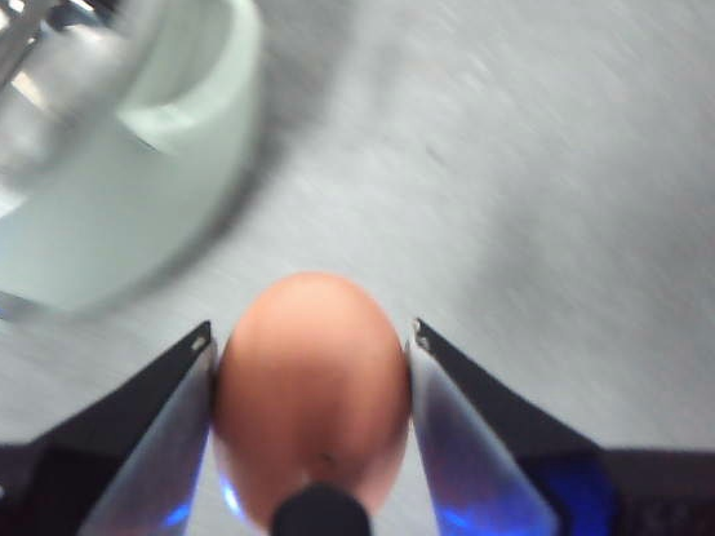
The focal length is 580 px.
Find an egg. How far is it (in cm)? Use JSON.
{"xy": [311, 403], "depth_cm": 10.3}
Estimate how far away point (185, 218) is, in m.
0.283
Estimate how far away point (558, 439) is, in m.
0.083
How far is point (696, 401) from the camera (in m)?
0.260
